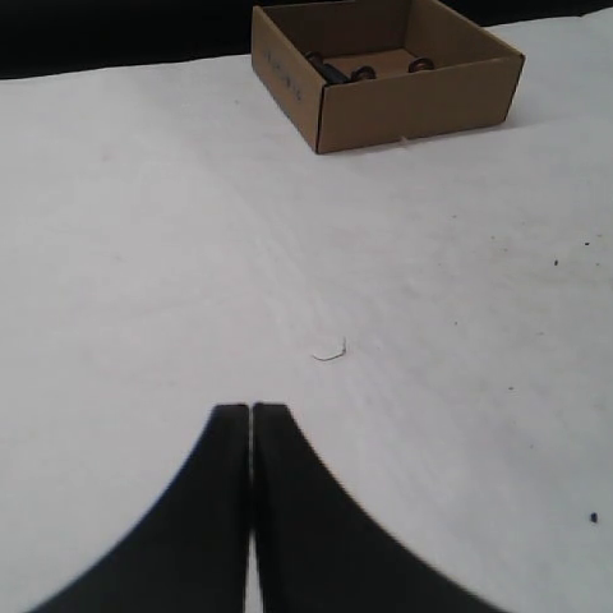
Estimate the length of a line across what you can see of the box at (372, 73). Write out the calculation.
True size ~ 18.6 cm
Opposite edges: (263, 81), (522, 63)
Size in pixels = sqrt((522 - 263)**2 + (81 - 63)**2) = 260 px
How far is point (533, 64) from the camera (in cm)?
54.6
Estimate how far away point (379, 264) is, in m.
0.344
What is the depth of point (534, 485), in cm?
24.5
